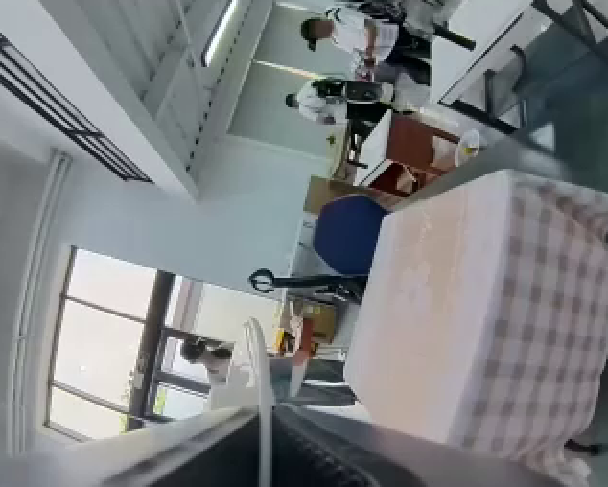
Question: Does the spot at pixel [459, 87] lie farther from the camera than the table at [484, 317]? (yes/no)
Answer: Yes.

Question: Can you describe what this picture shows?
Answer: It is a sideways view of a bright room with a cloth-covered table, a blue chair, other furniture, large windows and a few people in the background.

Question: I'd like the distance from the camera to the spot at pixel [25, 177]. Reply in plain English.
Answer: From the look of it, the spot at pixel [25, 177] is 10.7 feet from the camera.

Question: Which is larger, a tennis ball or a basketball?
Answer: A basketball

Question: Judging by depth only, is the spot at pixel [106, 395] nearer to the viewer than the spot at pixel [43, 27]? (yes/no)
Answer: No.

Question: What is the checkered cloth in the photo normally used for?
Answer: It is normally used to cover and protect a table.

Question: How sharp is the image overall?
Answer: The image is rather soft and blurry, with little fine detail.

